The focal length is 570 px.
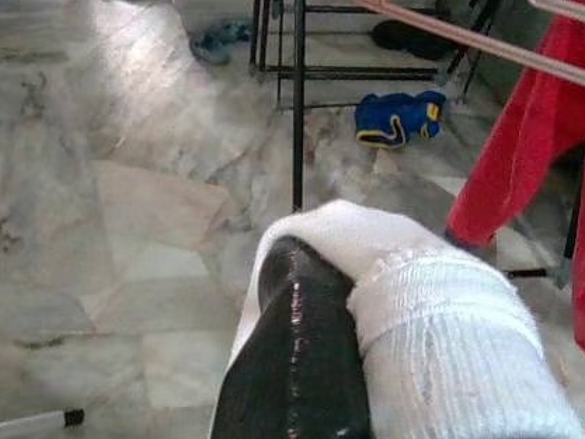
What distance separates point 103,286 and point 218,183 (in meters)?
0.333

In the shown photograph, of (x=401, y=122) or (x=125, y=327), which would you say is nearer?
(x=125, y=327)

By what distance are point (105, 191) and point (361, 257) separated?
116.5 centimetres

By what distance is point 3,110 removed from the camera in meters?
1.335

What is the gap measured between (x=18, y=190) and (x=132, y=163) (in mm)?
228

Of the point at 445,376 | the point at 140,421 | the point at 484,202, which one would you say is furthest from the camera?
the point at 140,421

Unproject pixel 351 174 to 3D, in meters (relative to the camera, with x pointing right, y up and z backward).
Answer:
(0.131, 0.099, -1.256)

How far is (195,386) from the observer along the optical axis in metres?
0.885

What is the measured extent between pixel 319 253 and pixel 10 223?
1136 millimetres

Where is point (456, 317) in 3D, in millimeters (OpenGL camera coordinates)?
(18, -11, -60)

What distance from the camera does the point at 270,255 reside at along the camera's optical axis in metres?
0.103

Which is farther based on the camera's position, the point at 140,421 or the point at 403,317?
the point at 140,421

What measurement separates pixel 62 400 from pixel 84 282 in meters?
0.218

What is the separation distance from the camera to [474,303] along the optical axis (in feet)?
0.203

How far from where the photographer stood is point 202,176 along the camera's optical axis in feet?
4.019

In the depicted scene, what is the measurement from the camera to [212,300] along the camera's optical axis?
3.270ft

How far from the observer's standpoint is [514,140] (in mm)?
581

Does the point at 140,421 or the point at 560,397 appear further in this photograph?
the point at 140,421

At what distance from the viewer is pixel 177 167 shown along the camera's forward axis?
4.061 feet

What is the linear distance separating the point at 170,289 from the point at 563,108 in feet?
2.312

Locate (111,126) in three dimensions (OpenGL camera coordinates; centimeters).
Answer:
(-41.4, 21.2, -132.0)

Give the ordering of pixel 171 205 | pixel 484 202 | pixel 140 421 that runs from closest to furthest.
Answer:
pixel 484 202
pixel 140 421
pixel 171 205

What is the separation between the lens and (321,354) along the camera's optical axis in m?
0.064
